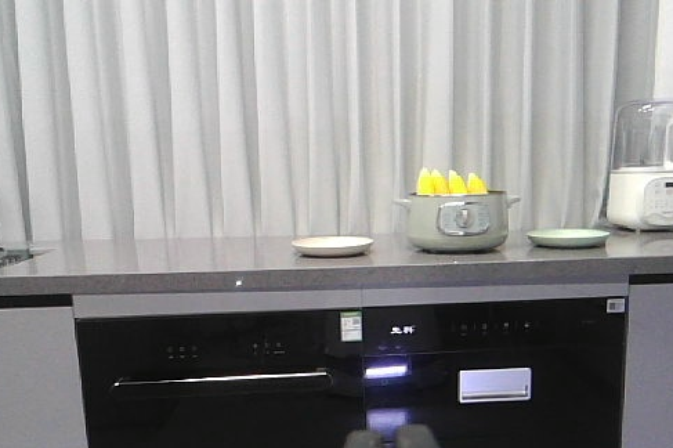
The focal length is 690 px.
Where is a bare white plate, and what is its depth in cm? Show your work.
Position in the image: (325, 245)
Edges: (295, 246), (369, 246)
Span in pixels = 369 − 295 = 74 px
Actual span ≈ 17.0 cm
Depth = focal length × actual span / span in pixels = 690 × 17.0 / 74 = 158.5 cm
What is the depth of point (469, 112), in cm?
199.9
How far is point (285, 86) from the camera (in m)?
1.95
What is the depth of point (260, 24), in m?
1.88
